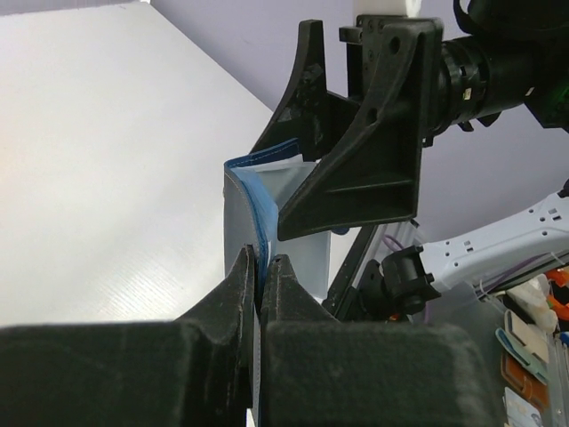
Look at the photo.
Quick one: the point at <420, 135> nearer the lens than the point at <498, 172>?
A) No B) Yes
B
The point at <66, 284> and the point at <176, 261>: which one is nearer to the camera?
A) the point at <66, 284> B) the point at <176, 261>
A
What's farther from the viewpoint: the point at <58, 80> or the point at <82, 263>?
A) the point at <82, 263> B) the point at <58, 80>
B
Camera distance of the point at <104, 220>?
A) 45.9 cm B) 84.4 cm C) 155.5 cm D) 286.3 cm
A
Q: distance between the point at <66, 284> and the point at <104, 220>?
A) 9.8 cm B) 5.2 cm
A
